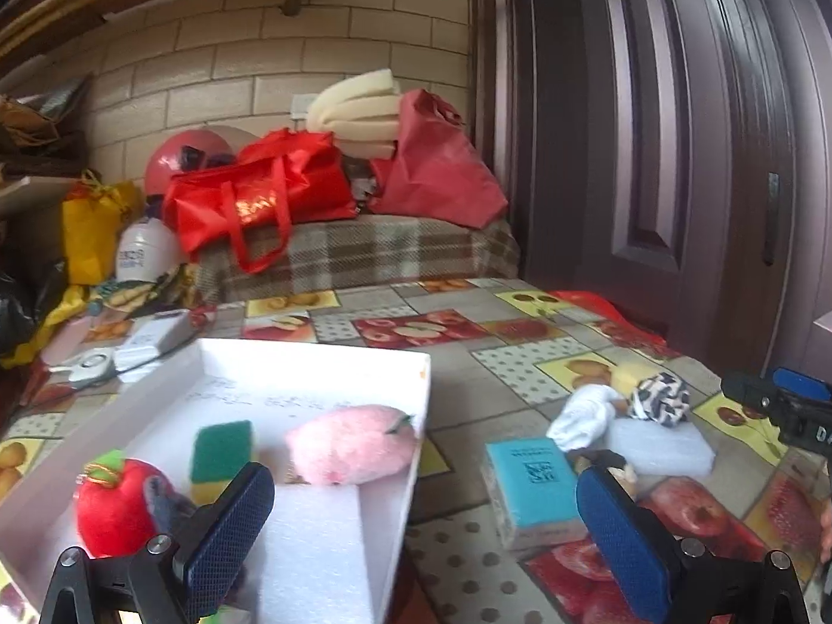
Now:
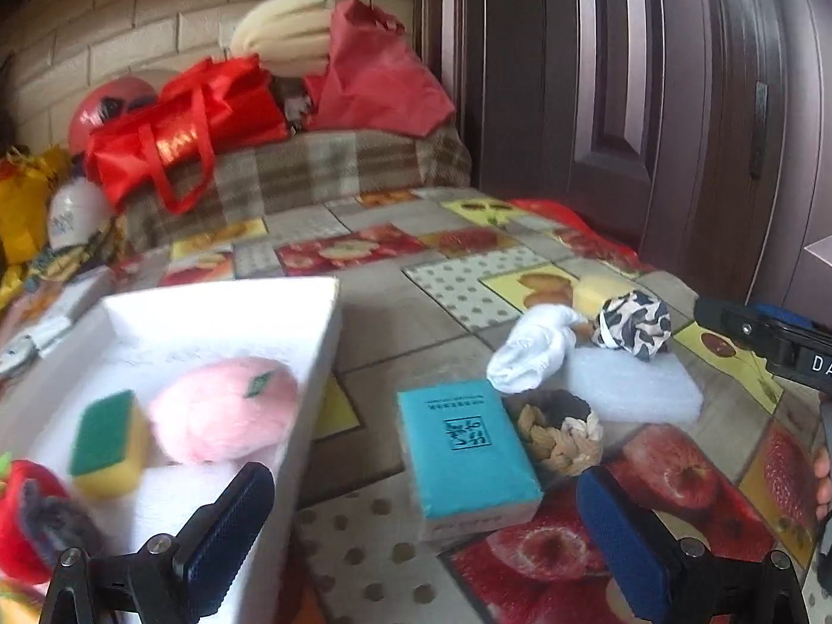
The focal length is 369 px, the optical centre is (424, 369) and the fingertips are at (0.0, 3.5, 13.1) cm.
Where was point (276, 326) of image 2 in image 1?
[371, 388]
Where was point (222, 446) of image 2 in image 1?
[357, 470]
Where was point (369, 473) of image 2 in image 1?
[462, 504]
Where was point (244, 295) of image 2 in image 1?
[342, 358]
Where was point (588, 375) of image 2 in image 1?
[625, 439]
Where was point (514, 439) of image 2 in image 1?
[573, 479]
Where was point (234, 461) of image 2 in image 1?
[358, 485]
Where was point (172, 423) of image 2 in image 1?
[313, 449]
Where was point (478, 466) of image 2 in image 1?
[550, 494]
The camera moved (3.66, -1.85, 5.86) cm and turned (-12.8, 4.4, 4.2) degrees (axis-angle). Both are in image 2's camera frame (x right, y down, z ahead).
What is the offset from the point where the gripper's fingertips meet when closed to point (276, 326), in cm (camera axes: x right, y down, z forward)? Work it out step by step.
In image 1: (371, 388)
Lens distortion: too large to triangulate
Estimated depth ≈ 25.5 cm
Right of the camera ≈ -10.9 cm
Down from the camera ≈ -3.2 cm
Offset = (right, down, depth) - fingertips = (-10.9, -3.2, 25.5) - (0.0, 3.5, 13.1) = (-10.9, -6.7, 12.4) cm
Would closing now pinch that exact spot? no
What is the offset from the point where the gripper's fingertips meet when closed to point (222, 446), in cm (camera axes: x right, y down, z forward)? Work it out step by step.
In image 1: (357, 470)
Lens distortion: too large to triangulate
Estimated depth ≈ 13.4 cm
Right of the camera ≈ -8.3 cm
Down from the camera ≈ 3.2 cm
Offset = (right, down, depth) - fingertips = (-8.3, 3.2, 13.4) - (0.0, 3.5, 13.1) = (-8.3, -0.3, 0.3) cm
Would closing now pinch that exact spot? no
